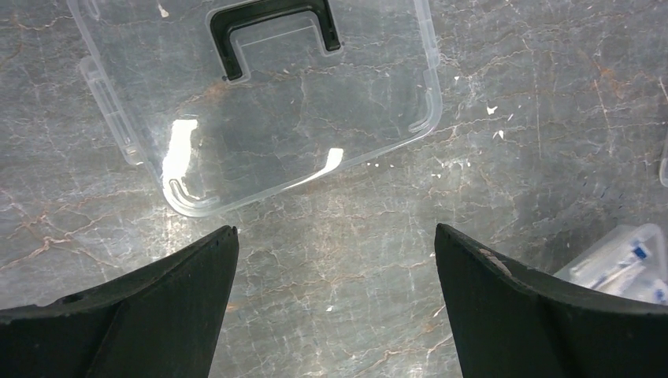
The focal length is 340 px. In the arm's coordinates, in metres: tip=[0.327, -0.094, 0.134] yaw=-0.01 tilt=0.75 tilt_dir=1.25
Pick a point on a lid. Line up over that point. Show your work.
Lid: pixel (256, 94)
Going straight down, the gripper lands at: (293, 187)
Offset right in the image: about -0.025 m
Offset up in the image: about 0.070 m
Image right, in the arm's axes = (cos(yaw), sin(yaw)) = (cos(-0.01), sin(-0.01)) = (1.000, -0.010)
Image up, in the arm's axes = (-sin(yaw), cos(yaw)) = (0.010, 1.000)
Move = offset right * image right + offset up * image up = -0.025 * (1.000, -0.010) + 0.070 * (0.010, 1.000) = (-0.024, 0.070) m
Target = tip + move = (0.327, -0.094) + (-0.024, 0.070) = (0.303, -0.024) m
Length of the move = sqrt((-0.024)^2 + 0.070^2) = 0.074 m
Lined up before moving (within 0.02 m)? 0.074 >= 0.02, so no
